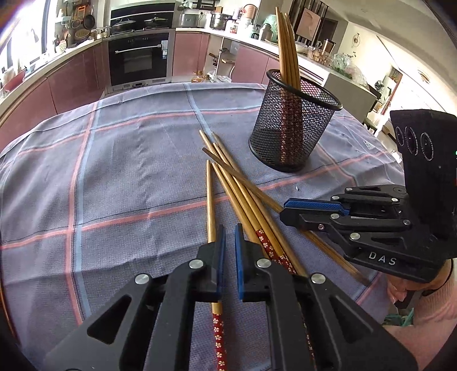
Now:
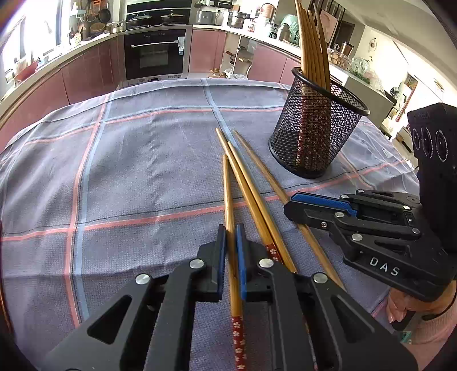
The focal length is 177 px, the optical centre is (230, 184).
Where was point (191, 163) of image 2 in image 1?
[177, 164]
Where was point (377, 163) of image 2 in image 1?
[357, 155]
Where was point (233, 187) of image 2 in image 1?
[216, 184]
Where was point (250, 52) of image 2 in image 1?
[232, 53]
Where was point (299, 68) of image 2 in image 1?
[275, 70]
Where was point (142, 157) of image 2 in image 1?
[131, 161]
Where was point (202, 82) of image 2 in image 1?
[185, 87]
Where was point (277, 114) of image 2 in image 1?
[256, 114]
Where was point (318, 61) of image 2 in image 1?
[293, 63]
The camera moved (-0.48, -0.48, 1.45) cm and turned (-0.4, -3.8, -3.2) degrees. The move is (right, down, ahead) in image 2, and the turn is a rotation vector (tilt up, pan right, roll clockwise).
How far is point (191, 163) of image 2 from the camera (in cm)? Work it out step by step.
In image 1: (177, 164)
Lens distortion: small
Corrected for the turn = (177, 164) rotated by (0.4, 3.8, 3.2) degrees = (191, 161)
Shift in y = 161 - 163 = -2 px, too small to triangulate
Depth ≈ 16.3 cm
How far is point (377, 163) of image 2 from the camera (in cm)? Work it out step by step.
In image 1: (357, 155)
Lens distortion: too large to triangulate
Depth ≈ 23.5 cm
